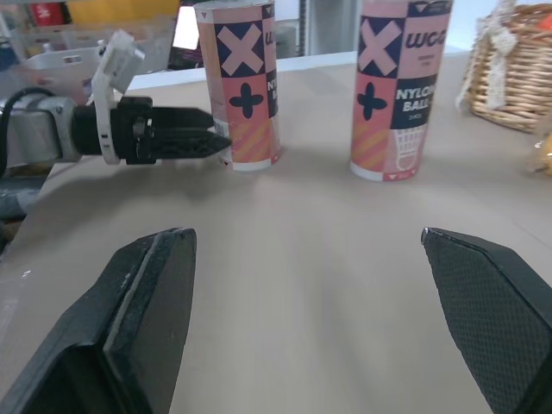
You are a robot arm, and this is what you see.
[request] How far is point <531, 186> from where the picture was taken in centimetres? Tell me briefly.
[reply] I'd say 28.9 cm.
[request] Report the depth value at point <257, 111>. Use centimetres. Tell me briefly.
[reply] I'd estimate 30.2 cm.
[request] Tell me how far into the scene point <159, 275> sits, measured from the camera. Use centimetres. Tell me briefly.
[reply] Its depth is about 6.7 cm.
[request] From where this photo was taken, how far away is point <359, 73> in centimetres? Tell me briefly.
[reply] Its depth is about 27.6 cm.
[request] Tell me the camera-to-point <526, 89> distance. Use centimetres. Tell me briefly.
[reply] That's 35.3 cm.
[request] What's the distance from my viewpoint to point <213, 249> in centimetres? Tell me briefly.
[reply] I'd estimate 24.1 cm.
